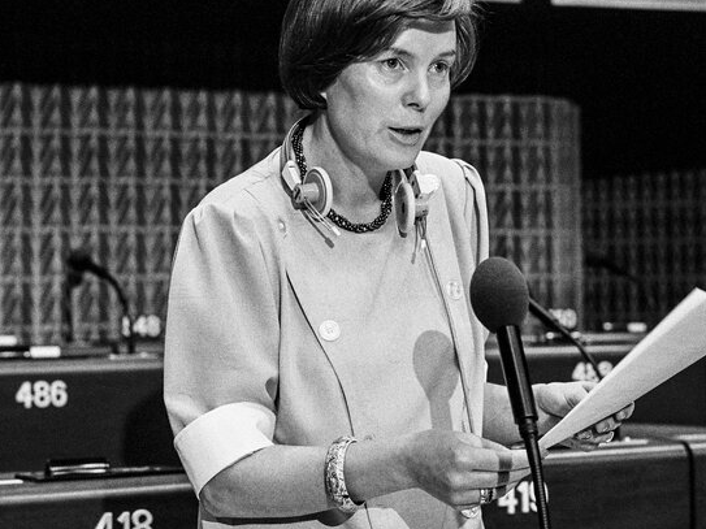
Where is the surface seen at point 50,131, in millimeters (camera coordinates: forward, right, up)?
(7467, -1874, 822)

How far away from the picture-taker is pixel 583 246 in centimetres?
1022

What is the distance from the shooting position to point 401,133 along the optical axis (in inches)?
47.6

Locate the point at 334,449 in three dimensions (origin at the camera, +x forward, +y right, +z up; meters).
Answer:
(1.11, -0.02, -0.17)

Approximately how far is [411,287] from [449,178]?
6.3 inches

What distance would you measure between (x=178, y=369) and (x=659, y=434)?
147cm

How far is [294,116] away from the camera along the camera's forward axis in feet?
4.39

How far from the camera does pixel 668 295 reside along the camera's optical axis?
1001 centimetres

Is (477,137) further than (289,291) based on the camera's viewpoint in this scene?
Yes

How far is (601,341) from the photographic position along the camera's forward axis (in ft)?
14.1

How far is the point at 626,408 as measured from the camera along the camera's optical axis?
1.18 m

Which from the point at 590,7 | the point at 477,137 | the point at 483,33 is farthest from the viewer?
the point at 477,137

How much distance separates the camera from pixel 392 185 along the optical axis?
1.31 m

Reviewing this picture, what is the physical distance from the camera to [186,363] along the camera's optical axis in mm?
1175

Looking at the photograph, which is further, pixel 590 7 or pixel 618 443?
pixel 590 7

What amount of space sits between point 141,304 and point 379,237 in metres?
6.49

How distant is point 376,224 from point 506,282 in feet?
0.81

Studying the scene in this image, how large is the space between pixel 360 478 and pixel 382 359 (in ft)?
0.54

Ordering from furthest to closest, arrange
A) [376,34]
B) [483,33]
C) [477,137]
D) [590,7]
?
1. [477,137]
2. [590,7]
3. [483,33]
4. [376,34]

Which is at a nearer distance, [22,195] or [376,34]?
[376,34]

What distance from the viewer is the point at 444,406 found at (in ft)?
4.11

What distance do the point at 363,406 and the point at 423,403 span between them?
0.07 meters

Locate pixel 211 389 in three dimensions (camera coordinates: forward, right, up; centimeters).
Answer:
(116, -14, -12)
